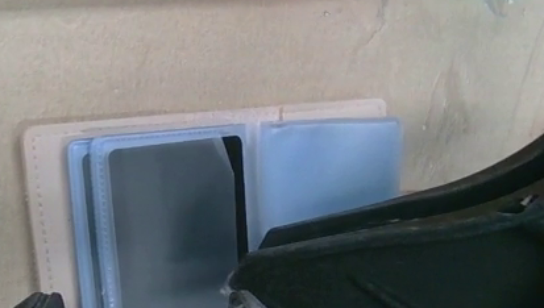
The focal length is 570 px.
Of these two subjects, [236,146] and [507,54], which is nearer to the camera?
[236,146]

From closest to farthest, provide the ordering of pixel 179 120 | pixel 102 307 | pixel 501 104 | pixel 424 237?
pixel 424 237 < pixel 102 307 < pixel 179 120 < pixel 501 104

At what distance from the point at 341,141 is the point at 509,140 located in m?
0.136

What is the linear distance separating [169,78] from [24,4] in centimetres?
5.4

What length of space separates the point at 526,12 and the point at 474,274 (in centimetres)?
23.2

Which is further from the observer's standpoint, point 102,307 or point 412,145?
point 412,145

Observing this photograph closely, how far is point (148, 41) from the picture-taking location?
194 millimetres

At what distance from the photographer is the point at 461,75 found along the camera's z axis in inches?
12.13

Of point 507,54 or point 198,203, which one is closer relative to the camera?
point 198,203

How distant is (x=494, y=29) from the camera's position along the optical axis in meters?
0.324

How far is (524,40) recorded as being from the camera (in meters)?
0.343

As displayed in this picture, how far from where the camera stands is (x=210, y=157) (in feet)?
0.654

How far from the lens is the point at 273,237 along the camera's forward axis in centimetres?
20.5

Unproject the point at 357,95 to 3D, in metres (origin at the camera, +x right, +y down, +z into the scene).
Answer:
(0.036, -0.025, 0.260)

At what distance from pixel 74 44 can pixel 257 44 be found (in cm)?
7.4

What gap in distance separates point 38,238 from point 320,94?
0.132m

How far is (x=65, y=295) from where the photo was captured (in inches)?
6.79

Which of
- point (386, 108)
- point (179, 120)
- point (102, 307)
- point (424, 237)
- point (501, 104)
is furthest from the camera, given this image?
point (501, 104)

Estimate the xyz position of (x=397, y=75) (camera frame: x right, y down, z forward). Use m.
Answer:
(0.055, -0.035, 0.276)

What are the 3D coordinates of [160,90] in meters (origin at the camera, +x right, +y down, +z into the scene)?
(-0.039, -0.022, 0.197)

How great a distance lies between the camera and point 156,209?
0.611 feet

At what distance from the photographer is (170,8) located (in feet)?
0.653
